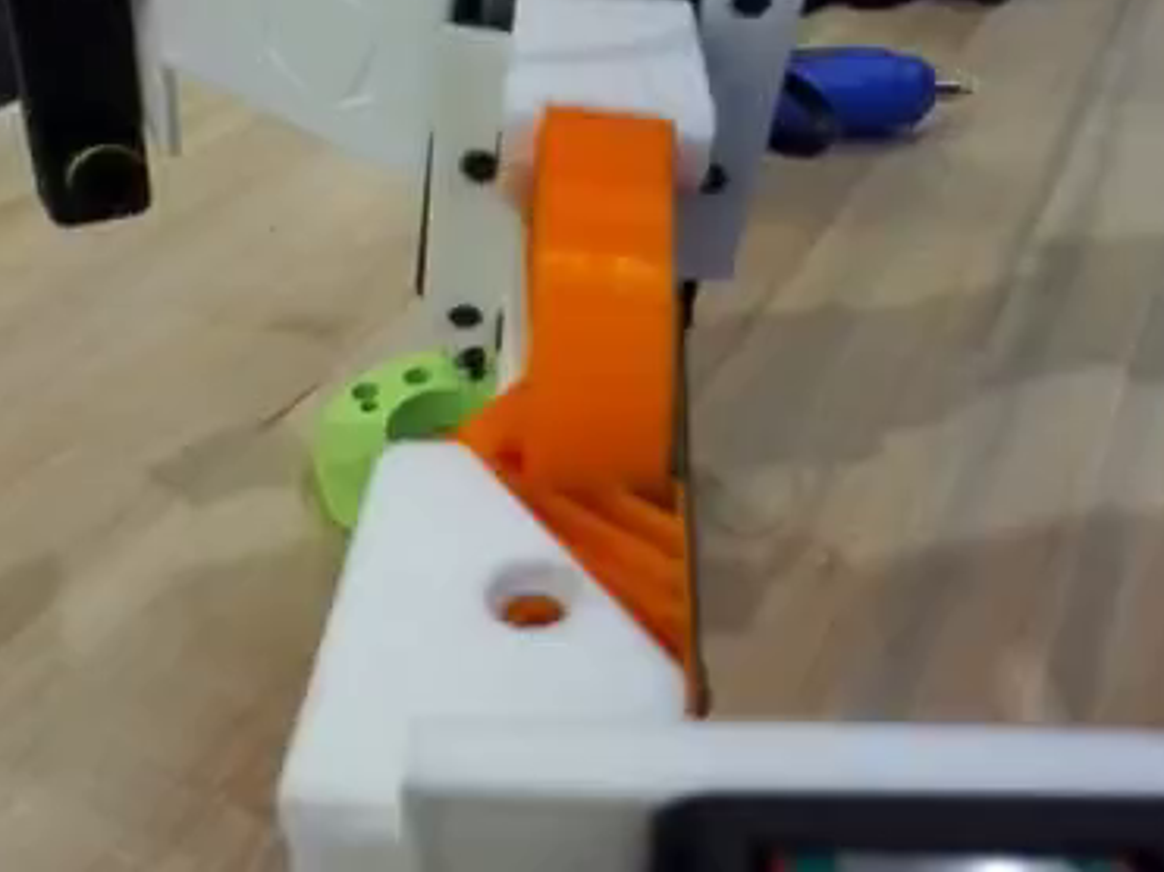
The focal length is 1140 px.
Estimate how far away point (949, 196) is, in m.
0.575
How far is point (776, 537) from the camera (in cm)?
38.8
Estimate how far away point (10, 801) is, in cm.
30.7
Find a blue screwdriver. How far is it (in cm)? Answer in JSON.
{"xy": [861, 92], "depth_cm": 59.1}
